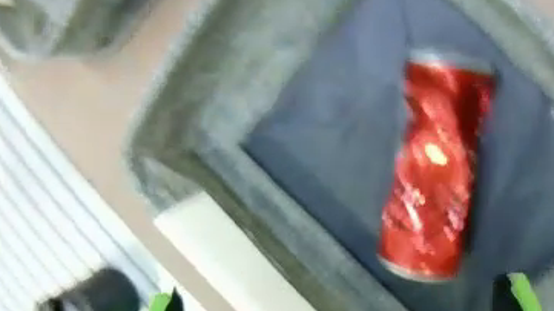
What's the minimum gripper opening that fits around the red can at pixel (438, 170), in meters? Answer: 0.047
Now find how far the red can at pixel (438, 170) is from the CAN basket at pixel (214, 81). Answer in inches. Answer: 6.0
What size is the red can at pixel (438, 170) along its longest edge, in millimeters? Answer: 127
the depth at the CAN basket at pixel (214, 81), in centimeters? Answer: 35.3
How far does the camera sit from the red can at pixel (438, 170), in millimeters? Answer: 312
